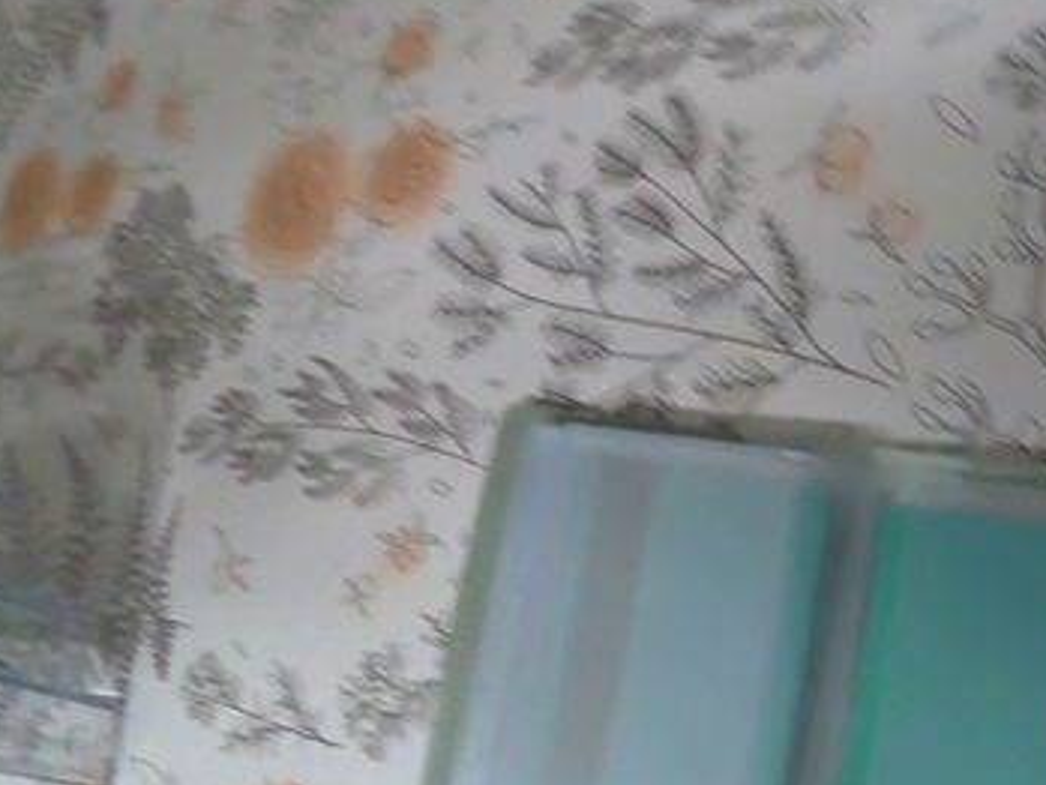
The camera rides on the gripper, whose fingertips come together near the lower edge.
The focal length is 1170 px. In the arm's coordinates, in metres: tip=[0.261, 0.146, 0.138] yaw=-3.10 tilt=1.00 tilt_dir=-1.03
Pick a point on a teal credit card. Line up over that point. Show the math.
Teal credit card: at (957, 720)
Where the gripper would land: (975, 768)
Error right in the picture ~ -0.002 m
Error up in the picture ~ 0.007 m
Picture right, in the arm's axes = (cos(yaw), sin(yaw)) = (cos(-3.10), sin(-3.10)) = (-0.999, -0.042)
Picture up, in the arm's axes = (-sin(yaw), cos(yaw)) = (0.042, -0.999)
Move = error right * picture right + error up * picture up = -0.002 * (-0.999, -0.042) + 0.007 * (0.042, -0.999) = (0.002, -0.007) m
New position = tip + move = (0.261, 0.146) + (0.002, -0.007) = (0.263, 0.139) m
Distance to move = sqrt(0.002**2 + (-0.007)**2) = 0.007 m
Lined up already (within 0.02 m)? 0.007 < 0.02, so yes
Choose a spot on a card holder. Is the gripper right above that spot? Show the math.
Card holder: at (642, 705)
Where the gripper would land: (975, 768)
Error right in the picture ~ -0.058 m
Error up in the picture ~ 0.012 m
Picture right, in the arm's axes = (cos(yaw), sin(yaw)) = (cos(-3.10), sin(-3.10)) = (-0.999, -0.042)
Picture up, in the arm's axes = (-sin(yaw), cos(yaw)) = (0.042, -0.999)
Move = error right * picture right + error up * picture up = -0.058 * (-0.999, -0.042) + 0.012 * (0.042, -0.999) = (0.058, -0.010) m
New position = tip + move = (0.261, 0.146) + (0.058, -0.010) = (0.319, 0.136) m
Distance to move = sqrt(0.058**2 + (-0.010)**2) = 0.059 m
Lined up (within 0.02 m)? 0.059 >= 0.02, so no
